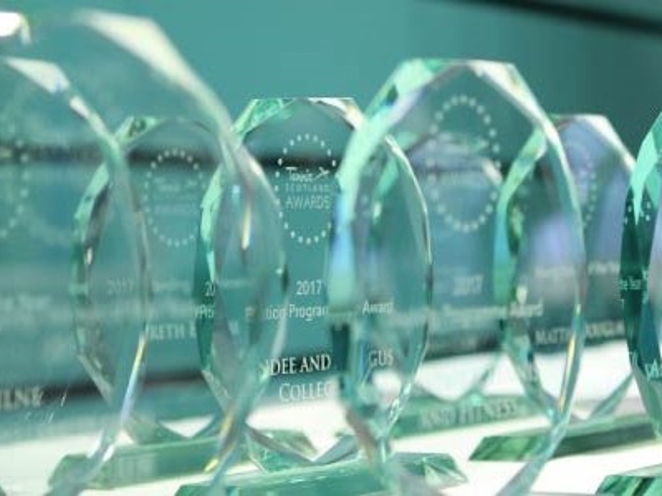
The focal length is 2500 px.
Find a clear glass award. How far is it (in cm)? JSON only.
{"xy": [174, 305], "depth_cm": 109.2}
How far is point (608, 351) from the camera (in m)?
1.34
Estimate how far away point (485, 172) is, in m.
1.21
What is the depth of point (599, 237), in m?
1.32
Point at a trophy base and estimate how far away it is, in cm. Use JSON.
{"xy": [159, 460], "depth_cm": 116.1}
